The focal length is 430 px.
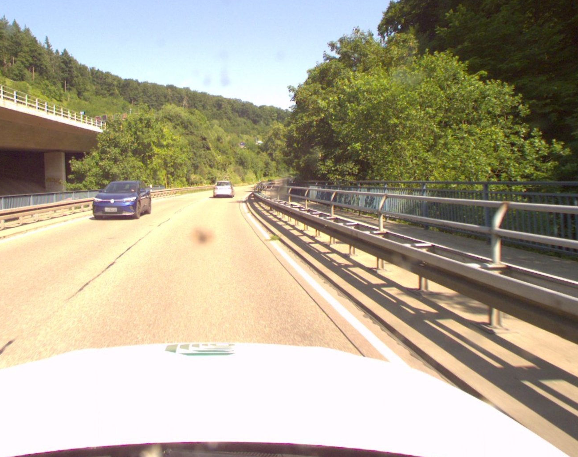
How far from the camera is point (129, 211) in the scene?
56.2 feet

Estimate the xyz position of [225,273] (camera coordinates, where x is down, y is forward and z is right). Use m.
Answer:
(0.72, 7.04, -1.09)

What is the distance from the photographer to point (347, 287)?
20.1 feet

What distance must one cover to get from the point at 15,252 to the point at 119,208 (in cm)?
914

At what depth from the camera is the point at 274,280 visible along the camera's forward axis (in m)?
6.69

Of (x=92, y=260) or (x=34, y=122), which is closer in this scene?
(x=92, y=260)

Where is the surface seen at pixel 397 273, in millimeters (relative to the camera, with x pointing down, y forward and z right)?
(618, 6901, 1475)

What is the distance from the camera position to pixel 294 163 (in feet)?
85.3

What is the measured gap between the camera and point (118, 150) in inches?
1306

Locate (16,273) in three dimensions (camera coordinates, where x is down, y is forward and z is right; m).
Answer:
(0.78, 6.50, -4.54)

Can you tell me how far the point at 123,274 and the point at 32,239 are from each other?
5.50 metres

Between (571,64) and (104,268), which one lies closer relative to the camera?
(104,268)

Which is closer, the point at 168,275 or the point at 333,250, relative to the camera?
the point at 168,275

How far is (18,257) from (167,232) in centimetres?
482

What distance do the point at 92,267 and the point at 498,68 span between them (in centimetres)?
4143

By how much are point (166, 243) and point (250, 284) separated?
14.9 ft

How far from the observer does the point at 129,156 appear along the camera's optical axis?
37.6 metres

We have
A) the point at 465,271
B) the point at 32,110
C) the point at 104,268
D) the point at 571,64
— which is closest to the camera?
the point at 465,271

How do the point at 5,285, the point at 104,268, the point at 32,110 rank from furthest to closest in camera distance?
the point at 32,110, the point at 104,268, the point at 5,285

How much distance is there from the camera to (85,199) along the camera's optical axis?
19.4 meters

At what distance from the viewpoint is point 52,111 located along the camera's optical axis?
41924mm

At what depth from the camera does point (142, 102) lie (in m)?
41.4

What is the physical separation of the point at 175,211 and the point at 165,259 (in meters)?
12.5
